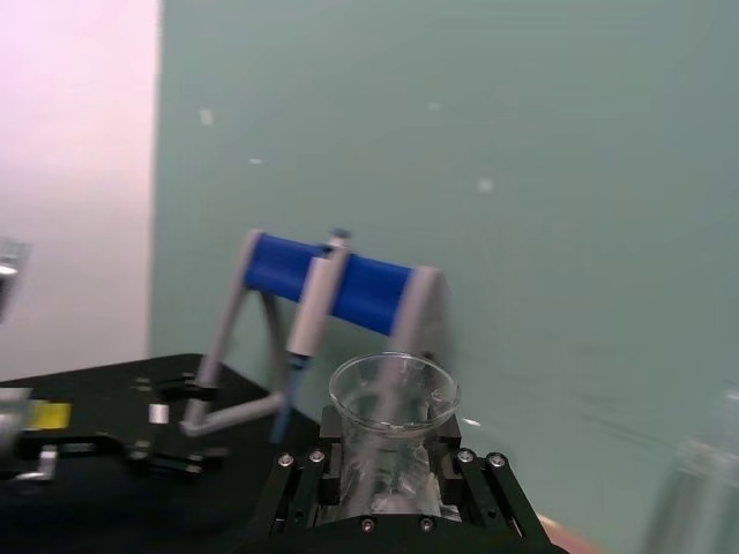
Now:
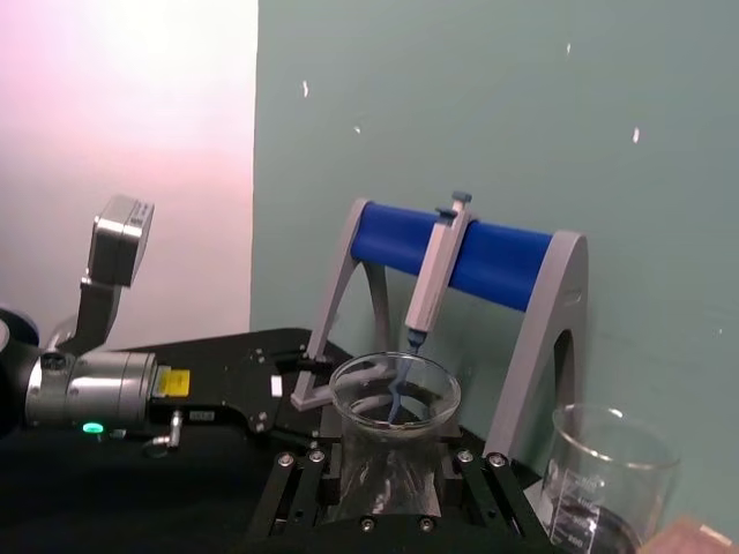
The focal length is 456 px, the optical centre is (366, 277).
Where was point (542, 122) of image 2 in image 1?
[415, 168]
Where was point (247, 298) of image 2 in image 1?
[145, 322]
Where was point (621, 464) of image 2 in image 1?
hidden
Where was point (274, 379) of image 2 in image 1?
[157, 407]
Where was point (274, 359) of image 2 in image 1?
[159, 387]
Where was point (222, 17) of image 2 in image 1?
[122, 38]
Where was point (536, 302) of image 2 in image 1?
[399, 328]
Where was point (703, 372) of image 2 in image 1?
[538, 386]
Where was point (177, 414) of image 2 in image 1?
[47, 448]
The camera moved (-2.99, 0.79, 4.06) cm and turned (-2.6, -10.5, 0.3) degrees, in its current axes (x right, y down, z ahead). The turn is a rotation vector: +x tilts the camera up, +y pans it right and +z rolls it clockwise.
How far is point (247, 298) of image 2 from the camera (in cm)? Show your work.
In image 1: (145, 322)
Lens distortion: small
With the camera's turn undone = (145, 322) rotated by (2.6, 10.5, -0.3) degrees = (241, 300)
Shift in x = 241 - 247 = -6 px, too small to triangulate
Estimated depth: about 113.0 cm
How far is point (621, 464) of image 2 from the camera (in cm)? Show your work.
In image 1: hidden, so can't triangulate
Estimated depth: about 32.6 cm
